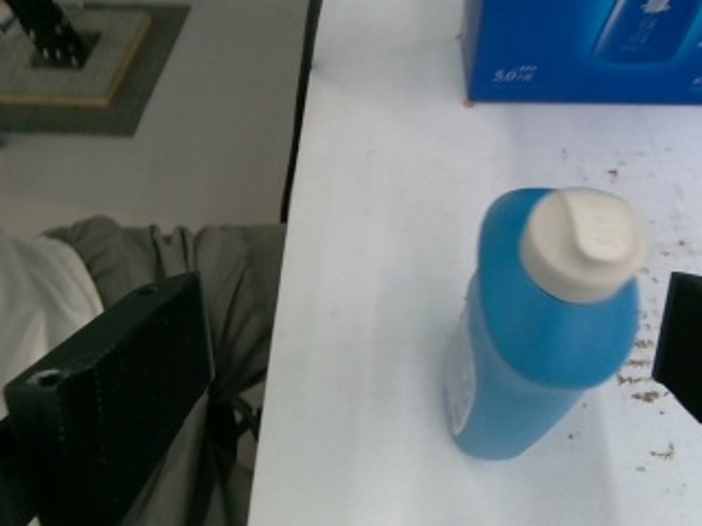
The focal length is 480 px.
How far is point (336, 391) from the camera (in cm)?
30.1
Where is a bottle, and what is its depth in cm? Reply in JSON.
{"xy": [545, 336], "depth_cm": 14.5}
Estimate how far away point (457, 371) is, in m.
0.235
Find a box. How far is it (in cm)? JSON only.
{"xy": [661, 51], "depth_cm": 37.4}
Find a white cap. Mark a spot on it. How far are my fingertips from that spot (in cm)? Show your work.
Where the fingertips would meet: at (425, 290), depth ≈ 11.2 cm
White cap: at (584, 239), depth ≈ 12.3 cm
Ahead = object depth − fingertip depth = 12.3 − 11.2 = 1.1 cm
Right of the fingertips ≈ 4.2 cm
Down from the fingertips ≈ -1.2 cm
Total distance = √(ahead² + right² + down²) = √(1.1² + 4.2² + (-1.2)²) = 4.5 cm
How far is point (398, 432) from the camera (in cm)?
28.8
